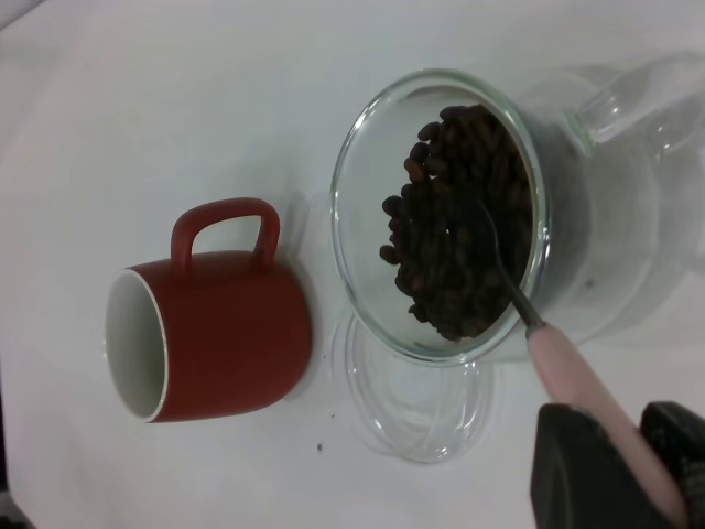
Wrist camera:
Operator: Please compute the straight-line distance between the spot at (269, 349) and the beans seen at (464, 265).
Robot: Close to 16.0 centimetres.
Operator: what depth is the spot at (433, 341) at
Robot: Its depth is about 22.4 centimetres.
Operator: what is distance of the beans seen at (464, 265) to the camera
Robot: 21.3 centimetres from the camera.
